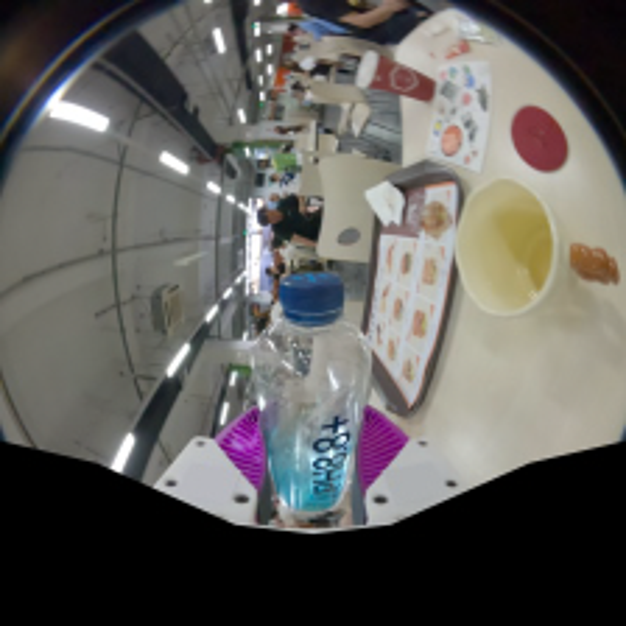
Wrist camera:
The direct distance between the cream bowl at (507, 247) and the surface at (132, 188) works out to 4562 millimetres.
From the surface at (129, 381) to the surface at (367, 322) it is 4341 millimetres.
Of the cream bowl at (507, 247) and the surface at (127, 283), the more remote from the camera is the surface at (127, 283).
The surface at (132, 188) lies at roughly 2754 millimetres from the camera.
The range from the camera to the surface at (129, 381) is 3154 millimetres.
